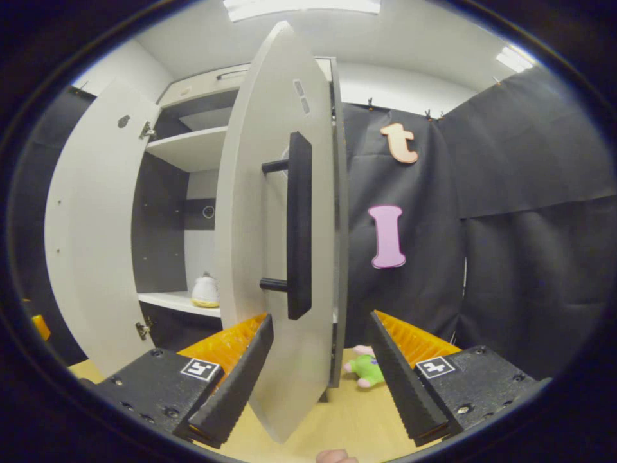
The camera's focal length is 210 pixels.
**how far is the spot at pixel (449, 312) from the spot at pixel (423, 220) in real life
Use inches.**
21.8

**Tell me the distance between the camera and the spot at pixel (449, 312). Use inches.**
30.2

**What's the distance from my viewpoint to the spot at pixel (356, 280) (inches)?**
34.0

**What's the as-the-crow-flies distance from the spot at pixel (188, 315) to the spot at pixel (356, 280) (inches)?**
27.7

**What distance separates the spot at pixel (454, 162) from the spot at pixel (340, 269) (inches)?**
39.1

